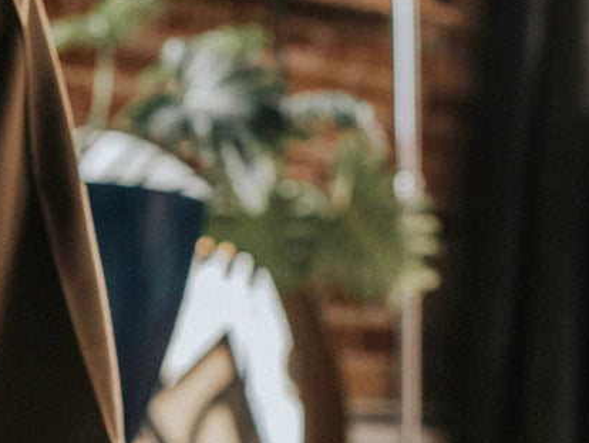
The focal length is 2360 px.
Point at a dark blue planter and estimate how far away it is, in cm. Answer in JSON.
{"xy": [144, 279], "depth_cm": 250.4}
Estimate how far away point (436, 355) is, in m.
5.045
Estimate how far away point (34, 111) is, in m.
1.409
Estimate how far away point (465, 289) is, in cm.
507.6
